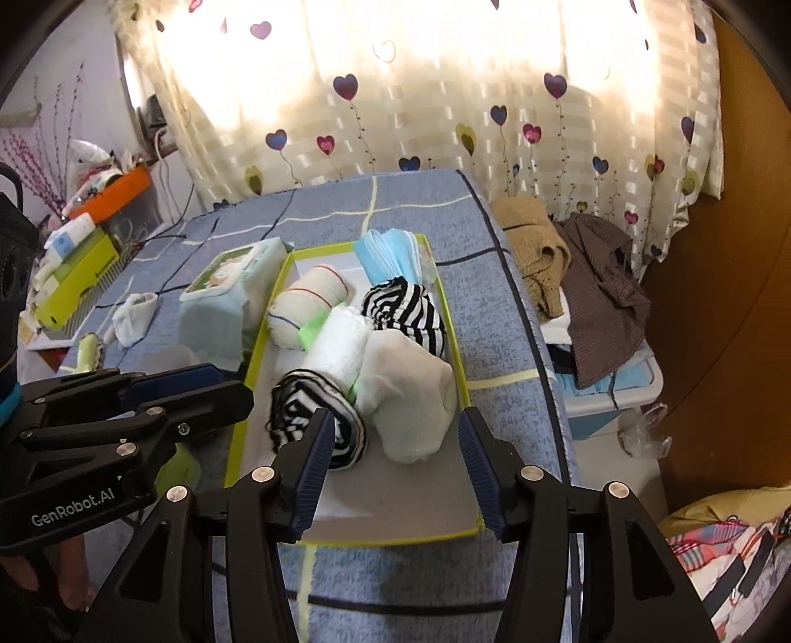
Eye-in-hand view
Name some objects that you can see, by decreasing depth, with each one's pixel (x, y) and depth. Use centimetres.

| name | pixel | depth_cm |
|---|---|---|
| brown sweater | [542, 257] | 44.4 |
| blue face mask | [394, 253] | 25.4 |
| black striped rolled sock | [403, 305] | 21.8 |
| yellow-green box | [378, 500] | 17.1 |
| white sock | [408, 392] | 16.9 |
| black striped rolled sock | [296, 396] | 16.4 |

